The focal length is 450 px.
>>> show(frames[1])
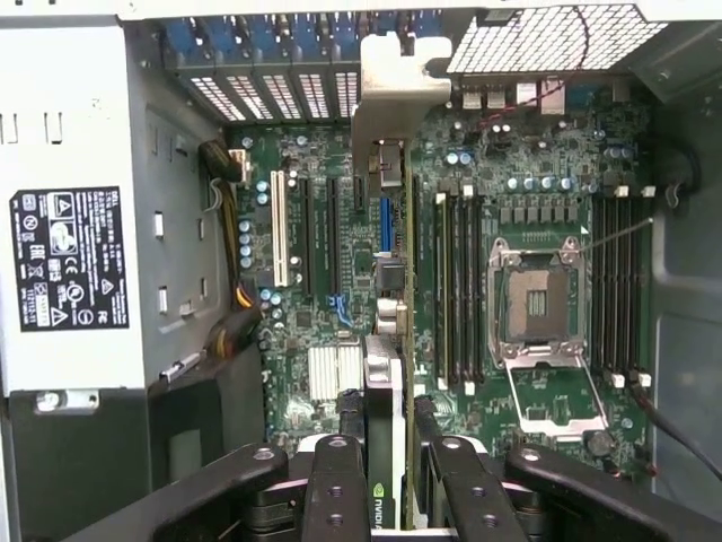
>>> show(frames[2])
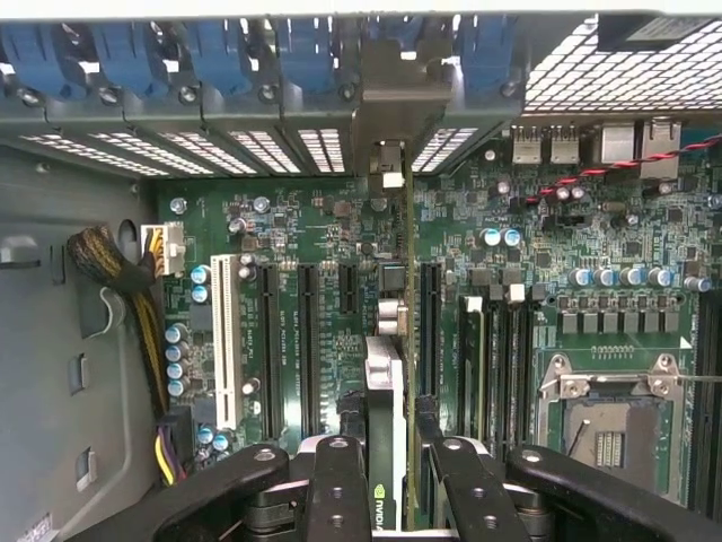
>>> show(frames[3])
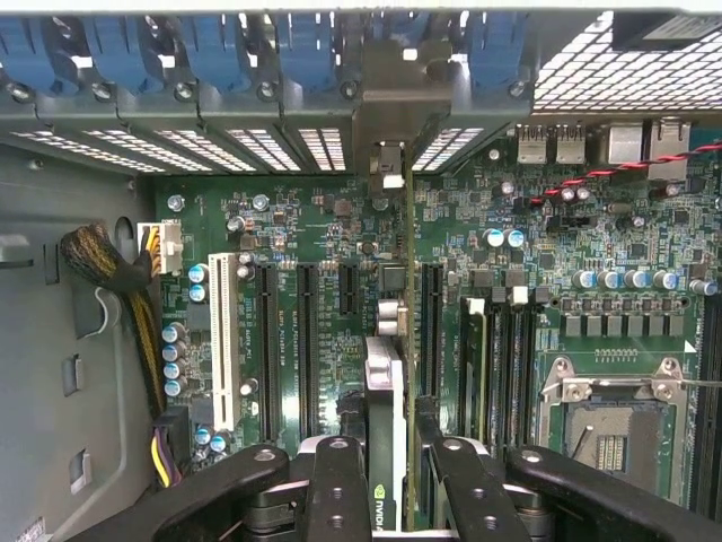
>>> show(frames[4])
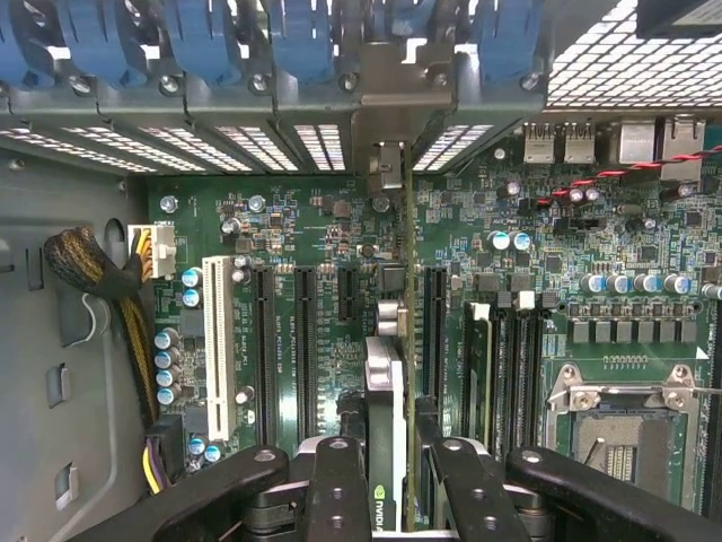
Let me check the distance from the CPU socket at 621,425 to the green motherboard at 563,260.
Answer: 0.087 m
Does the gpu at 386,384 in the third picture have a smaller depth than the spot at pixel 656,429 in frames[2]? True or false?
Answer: True
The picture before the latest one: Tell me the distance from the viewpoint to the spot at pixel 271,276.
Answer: 0.218 m
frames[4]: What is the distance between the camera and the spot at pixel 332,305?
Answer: 0.215 m
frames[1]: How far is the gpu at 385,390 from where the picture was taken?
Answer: 0.132 m
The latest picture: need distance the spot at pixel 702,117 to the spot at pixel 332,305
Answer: 0.176 m
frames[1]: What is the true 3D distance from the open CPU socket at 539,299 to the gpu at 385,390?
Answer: 0.253 m
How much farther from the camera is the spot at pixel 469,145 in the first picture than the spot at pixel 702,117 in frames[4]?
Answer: 0.161 m
